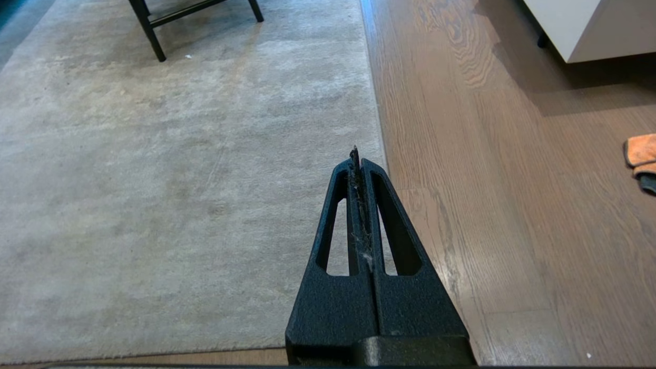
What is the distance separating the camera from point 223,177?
92.0cm

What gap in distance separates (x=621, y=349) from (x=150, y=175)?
44.50 inches

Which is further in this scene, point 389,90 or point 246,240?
point 389,90

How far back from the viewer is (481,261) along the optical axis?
0.71m

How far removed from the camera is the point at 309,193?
85.6 centimetres

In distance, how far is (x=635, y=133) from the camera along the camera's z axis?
84.1 centimetres

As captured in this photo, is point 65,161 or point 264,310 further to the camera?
point 65,161

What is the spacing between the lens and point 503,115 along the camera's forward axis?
0.93 m

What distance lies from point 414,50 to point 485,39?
0.23 metres

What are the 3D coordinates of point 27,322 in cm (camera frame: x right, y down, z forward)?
(-68.6, 31.4, 77.0)

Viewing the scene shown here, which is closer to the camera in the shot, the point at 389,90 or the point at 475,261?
the point at 475,261

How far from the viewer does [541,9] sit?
0.94 metres

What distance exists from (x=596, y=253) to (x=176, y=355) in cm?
89.3

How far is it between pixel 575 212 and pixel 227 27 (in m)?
1.30

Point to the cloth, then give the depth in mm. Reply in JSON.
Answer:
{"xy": [647, 157], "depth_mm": 772}

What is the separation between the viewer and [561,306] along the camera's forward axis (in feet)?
2.12

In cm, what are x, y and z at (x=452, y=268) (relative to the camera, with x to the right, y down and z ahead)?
(26.1, 17.8, 71.5)

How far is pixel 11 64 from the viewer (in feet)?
4.54
